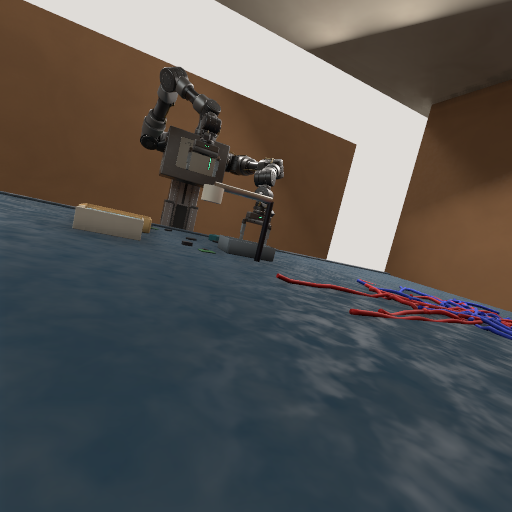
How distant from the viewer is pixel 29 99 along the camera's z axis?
2.55 meters

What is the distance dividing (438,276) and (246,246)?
7.050 feet

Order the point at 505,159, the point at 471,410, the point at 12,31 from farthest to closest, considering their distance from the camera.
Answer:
the point at 12,31
the point at 505,159
the point at 471,410

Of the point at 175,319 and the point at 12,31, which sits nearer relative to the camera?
the point at 175,319

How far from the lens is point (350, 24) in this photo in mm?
2042

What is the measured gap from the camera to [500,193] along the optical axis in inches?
84.01

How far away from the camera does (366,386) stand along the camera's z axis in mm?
246

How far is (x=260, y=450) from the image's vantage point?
0.483ft

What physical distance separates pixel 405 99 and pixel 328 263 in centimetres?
218.5

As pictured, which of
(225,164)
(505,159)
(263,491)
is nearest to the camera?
(263,491)

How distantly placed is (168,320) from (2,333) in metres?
0.12

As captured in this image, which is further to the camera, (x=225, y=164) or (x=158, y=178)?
(x=158, y=178)

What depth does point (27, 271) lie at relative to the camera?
0.33 m

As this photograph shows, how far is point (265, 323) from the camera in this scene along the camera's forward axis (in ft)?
1.14

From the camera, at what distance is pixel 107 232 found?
0.74 meters

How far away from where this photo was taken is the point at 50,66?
8.402ft

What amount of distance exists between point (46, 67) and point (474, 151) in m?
3.71

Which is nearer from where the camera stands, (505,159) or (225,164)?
(225,164)

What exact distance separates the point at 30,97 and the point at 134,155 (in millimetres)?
925

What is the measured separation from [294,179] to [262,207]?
248.4 cm

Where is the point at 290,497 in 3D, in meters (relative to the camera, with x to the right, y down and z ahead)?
(0.015, 0.104, 0.125)

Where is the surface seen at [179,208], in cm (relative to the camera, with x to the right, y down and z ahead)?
(-49.4, -30.6, 187.2)

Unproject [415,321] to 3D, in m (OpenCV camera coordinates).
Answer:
(0.318, 0.131, 0.579)
